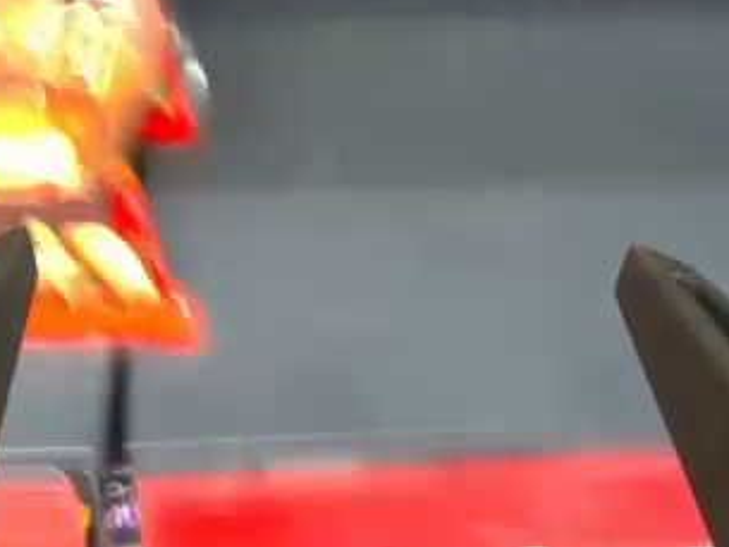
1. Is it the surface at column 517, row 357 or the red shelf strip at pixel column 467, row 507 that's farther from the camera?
the surface at column 517, row 357
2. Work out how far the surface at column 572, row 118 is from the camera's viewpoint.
about 403 millimetres
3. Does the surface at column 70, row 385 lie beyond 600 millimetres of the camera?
no
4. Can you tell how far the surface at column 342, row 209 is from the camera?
about 340 millimetres
